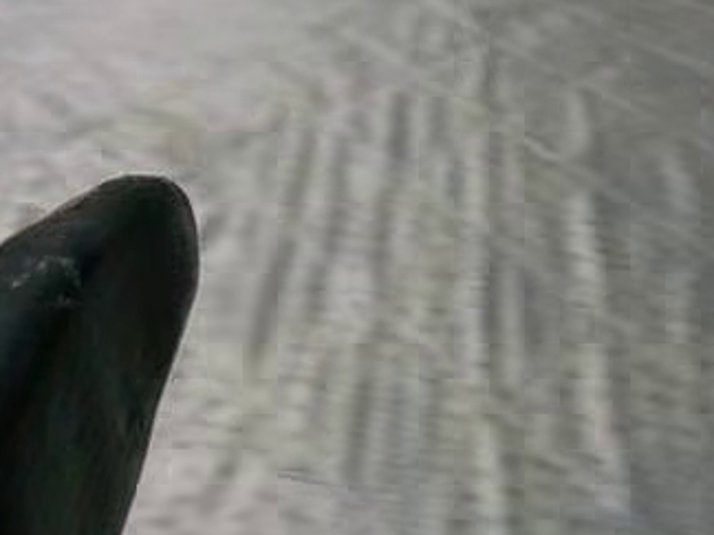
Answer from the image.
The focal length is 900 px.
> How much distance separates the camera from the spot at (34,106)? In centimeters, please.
71.4
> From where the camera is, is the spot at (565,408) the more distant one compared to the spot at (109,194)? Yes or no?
Yes.
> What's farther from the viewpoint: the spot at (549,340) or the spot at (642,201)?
spot at (642,201)
